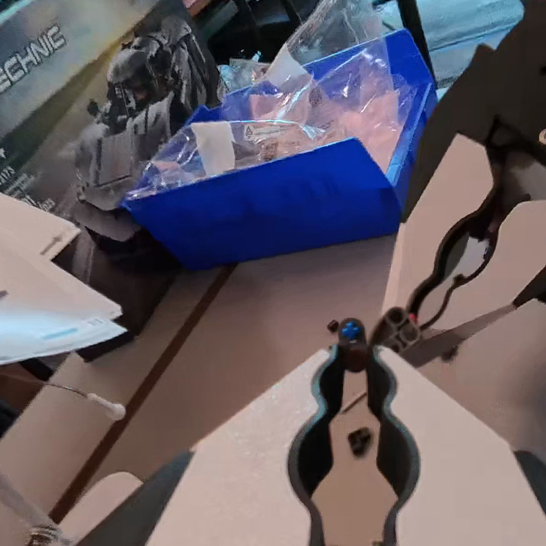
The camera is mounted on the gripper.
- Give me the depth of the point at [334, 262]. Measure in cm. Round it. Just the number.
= 52
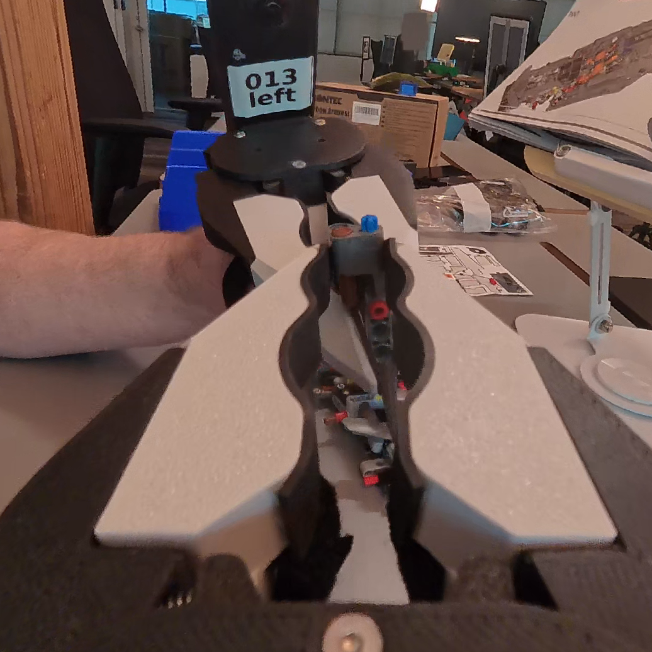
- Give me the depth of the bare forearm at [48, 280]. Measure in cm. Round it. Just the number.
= 34
